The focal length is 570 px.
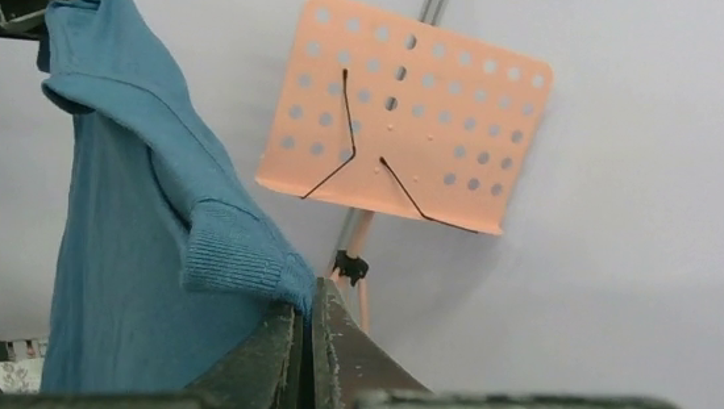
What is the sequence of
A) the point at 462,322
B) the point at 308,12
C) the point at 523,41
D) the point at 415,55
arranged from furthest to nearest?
the point at 462,322, the point at 523,41, the point at 415,55, the point at 308,12

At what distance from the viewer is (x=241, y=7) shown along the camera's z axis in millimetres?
890

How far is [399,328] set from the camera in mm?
1168

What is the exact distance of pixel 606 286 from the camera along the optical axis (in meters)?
0.846

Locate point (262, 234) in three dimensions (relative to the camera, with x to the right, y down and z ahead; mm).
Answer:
(-24, 7, 133)

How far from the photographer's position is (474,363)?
1016 mm

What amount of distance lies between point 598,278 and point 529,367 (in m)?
0.189

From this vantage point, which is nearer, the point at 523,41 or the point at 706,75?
the point at 706,75

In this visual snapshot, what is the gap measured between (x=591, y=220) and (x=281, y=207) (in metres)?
0.555

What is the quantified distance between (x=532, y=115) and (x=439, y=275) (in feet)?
1.182

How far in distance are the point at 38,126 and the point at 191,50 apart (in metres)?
0.258

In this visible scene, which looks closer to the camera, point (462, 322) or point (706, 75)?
point (706, 75)

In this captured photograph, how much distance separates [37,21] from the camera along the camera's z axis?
427mm

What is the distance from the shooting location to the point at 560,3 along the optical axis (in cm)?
91.2

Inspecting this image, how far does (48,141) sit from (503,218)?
0.742m

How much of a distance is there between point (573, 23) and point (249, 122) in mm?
547

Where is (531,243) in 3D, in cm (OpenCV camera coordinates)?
(26.9, 6.4, 94.0)

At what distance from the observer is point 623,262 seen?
827 mm

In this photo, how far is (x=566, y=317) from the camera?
2.921ft

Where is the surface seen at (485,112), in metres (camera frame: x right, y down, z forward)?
(0.177, -0.134, 0.849)

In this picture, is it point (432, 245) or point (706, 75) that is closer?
point (706, 75)

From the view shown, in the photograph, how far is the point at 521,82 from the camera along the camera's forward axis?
85.2 cm

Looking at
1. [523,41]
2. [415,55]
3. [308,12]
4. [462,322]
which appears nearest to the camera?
[308,12]
